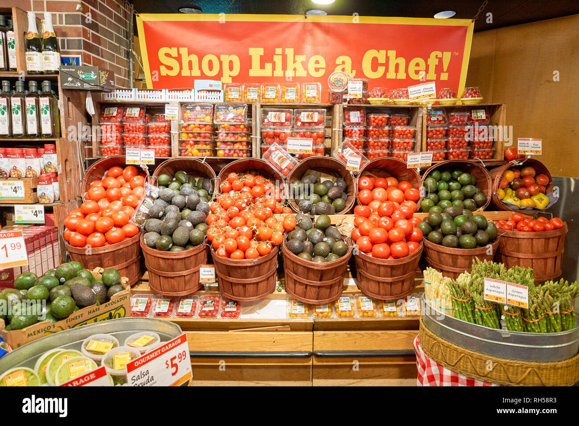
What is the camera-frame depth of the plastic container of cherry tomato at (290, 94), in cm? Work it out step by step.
Opposite edges: (289, 82), (289, 103)
True size across the view ≈ 20.7 cm
Size in pixels = 103 − 82 = 21 px
Focal length ≈ 350 px
Depth = focal length × true size / size in pixels = 350 × 20.7 / 21 = 345.0 cm
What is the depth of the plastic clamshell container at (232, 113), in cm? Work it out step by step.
Opposite edges: (214, 113), (246, 113)
True size across the view ≈ 31.8 cm
Size in pixels = 246 − 214 = 32 px
Depth = focal length × true size / size in pixels = 350 × 31.8 / 32 = 347.8 cm
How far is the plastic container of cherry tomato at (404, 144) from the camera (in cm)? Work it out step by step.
Opposite edges: (391, 144), (414, 144)
True size across the view ≈ 23.5 cm
Size in pixels = 414 − 391 = 23 px
Depth = focal length × true size / size in pixels = 350 × 23.5 / 23 = 357.6 cm
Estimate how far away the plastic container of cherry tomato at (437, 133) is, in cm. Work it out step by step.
Opposite edges: (426, 132), (446, 132)
True size across the view ≈ 19.9 cm
Size in pixels = 446 − 426 = 20 px
Depth = focal length × true size / size in pixels = 350 × 19.9 / 20 = 348.2 cm
